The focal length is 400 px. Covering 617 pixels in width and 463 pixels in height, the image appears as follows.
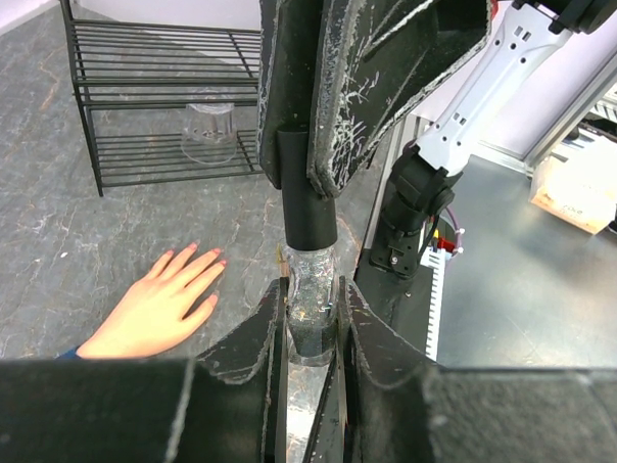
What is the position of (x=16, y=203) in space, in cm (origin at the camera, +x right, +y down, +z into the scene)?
(-37.4, -3.5, 52.1)

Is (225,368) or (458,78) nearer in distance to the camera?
(225,368)

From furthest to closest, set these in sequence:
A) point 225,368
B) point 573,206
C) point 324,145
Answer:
point 573,206 > point 324,145 > point 225,368

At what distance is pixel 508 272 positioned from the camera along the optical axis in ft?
2.071

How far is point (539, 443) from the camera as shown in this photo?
3.0 centimetres

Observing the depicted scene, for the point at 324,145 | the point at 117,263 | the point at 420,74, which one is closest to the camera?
the point at 324,145

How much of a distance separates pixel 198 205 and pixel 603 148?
0.697 meters

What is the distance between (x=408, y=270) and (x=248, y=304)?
23.5 cm

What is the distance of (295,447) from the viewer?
0.422m

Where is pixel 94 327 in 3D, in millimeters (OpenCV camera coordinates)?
(-239, 108, 451)

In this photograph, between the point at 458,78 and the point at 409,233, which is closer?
the point at 409,233

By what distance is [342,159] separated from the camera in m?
0.107

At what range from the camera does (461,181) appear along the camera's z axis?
0.741 m

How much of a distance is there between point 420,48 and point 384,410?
108 millimetres

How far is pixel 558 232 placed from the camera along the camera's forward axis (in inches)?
28.24

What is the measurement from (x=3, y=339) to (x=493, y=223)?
0.711 meters

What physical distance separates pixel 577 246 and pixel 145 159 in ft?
2.467

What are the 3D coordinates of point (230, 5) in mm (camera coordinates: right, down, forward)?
(-149, -432, 771)

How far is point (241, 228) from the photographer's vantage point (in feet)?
1.882

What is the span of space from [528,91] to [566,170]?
16.1 centimetres

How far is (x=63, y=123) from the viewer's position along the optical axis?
617 millimetres

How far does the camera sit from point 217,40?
820 millimetres
